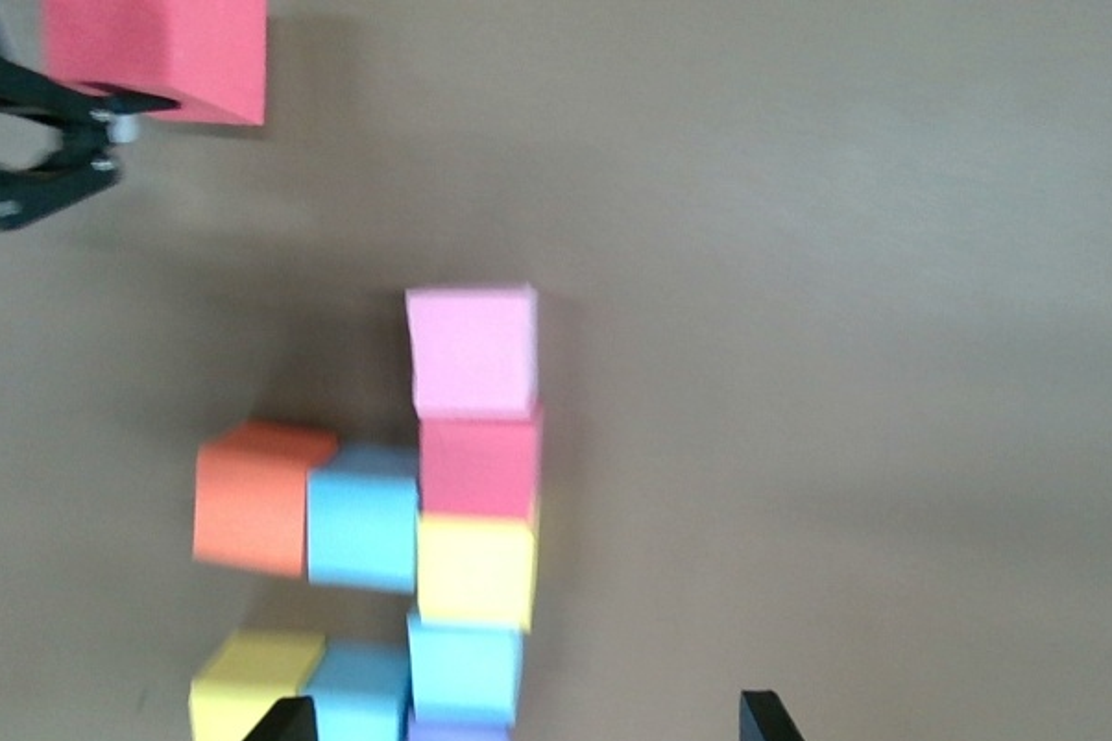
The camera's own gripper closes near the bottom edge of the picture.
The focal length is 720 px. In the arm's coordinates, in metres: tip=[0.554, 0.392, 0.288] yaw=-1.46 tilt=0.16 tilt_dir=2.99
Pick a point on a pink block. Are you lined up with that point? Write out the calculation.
Pink block: at (189, 50)
Spot straight below the gripper: (574, 416)
Offset right in the picture ≈ -0.168 m
Offset up in the picture ≈ 0.188 m
Picture right, in the arm's axes = (cos(yaw), sin(yaw)) = (cos(-1.46), sin(-1.46)) = (0.111, -0.994)
Picture up, in the arm's axes = (-sin(yaw), cos(yaw)) = (0.994, 0.111)
Move = offset right × picture right + offset up × picture up = -0.168 × (0.111, -0.994) + 0.188 × (0.994, 0.111) = (0.168, 0.188) m
Goal = tip + move = (0.554, 0.392) + (0.168, 0.188) = (0.722, 0.580) m
Length of the move = √(0.168² + 0.188²) = 0.252 m
Lined up (within 0.02 m)? 0.252 ≥ 0.02, so no
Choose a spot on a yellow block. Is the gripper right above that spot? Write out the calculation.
Yellow block: at (475, 562)
Spot straight below the gripper: (574, 416)
Offset right in the picture ≈ -0.054 m
Offset up in the picture ≈ -0.068 m
Picture right, in the arm's axes = (cos(yaw), sin(yaw)) = (cos(-1.46), sin(-1.46)) = (0.111, -0.994)
Picture up, in the arm's axes = (-sin(yaw), cos(yaw)) = (0.994, 0.111)
Move = offset right × picture right + offset up × picture up = -0.054 × (0.111, -0.994) + (-0.068) × (0.994, 0.111) = (-0.074, 0.046) m
Goal = tip + move = (0.554, 0.392) + (-0.074, 0.046) = (0.480, 0.438) m
Length of the move = √((-0.074)² + 0.046²) = 0.087 m
Lined up (within 0.02 m)? 0.087 ≥ 0.02, so no
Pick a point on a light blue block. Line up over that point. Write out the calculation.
Light blue block: at (361, 498)
Spot straight below the gripper: (574, 416)
Offset right in the picture ≈ -0.115 m
Offset up in the picture ≈ -0.031 m
Picture right, in the arm's axes = (cos(yaw), sin(yaw)) = (cos(-1.46), sin(-1.46)) = (0.111, -0.994)
Picture up, in the arm's axes = (-sin(yaw), cos(yaw)) = (0.994, 0.111)
Move = offset right × picture right + offset up × picture up = -0.115 × (0.111, -0.994) + (-0.031) × (0.994, 0.111) = (-0.044, 0.111) m
Goal = tip + move = (0.554, 0.392) + (-0.044, 0.111) = (0.510, 0.503) m
Length of the move = √((-0.044)² + 0.111²) = 0.119 m
Lined up to begin with (within 0.02 m)? 0.119 ≥ 0.02, so no
